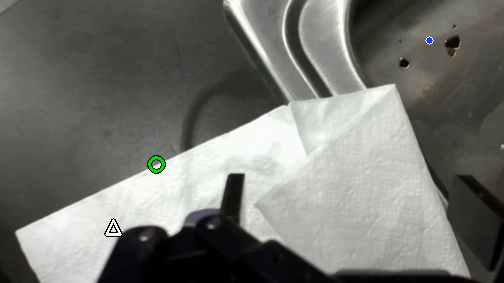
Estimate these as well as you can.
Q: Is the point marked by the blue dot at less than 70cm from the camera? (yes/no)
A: yes
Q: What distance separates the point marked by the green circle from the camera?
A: 20.7cm.
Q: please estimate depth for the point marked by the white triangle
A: I'd say 20.4cm.
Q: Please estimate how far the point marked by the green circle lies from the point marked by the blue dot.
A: 26.3cm
